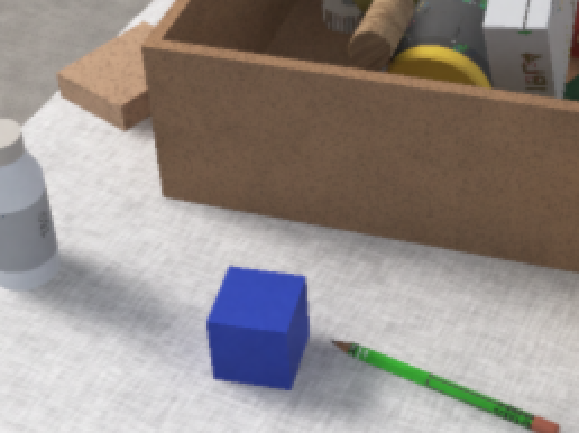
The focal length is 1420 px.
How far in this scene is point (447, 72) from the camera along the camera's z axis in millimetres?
891

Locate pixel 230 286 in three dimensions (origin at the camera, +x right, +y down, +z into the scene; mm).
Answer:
(-33, 39, 803)

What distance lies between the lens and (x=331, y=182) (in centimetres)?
87.8

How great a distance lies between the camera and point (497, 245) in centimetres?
86.6

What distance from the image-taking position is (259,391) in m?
0.803

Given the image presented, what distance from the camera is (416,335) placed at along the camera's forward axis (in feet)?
2.719

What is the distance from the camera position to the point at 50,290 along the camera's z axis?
0.876m

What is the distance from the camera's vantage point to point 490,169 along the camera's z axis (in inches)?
32.67

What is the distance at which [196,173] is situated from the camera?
0.912 metres

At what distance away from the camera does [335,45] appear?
1055 mm

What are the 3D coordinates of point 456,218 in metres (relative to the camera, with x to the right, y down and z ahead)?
(0.102, 0.001, 0.863)
